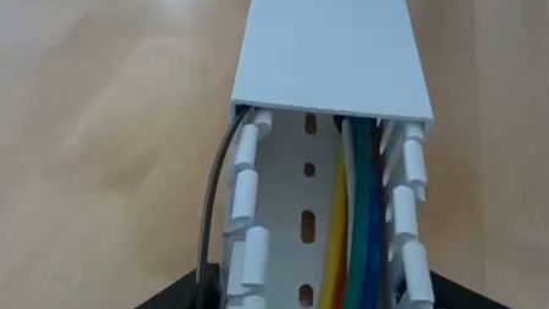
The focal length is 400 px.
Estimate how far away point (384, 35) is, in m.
0.127
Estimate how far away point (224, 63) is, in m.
0.209
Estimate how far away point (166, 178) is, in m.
0.163
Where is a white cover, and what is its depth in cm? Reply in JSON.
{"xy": [329, 50], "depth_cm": 12.0}
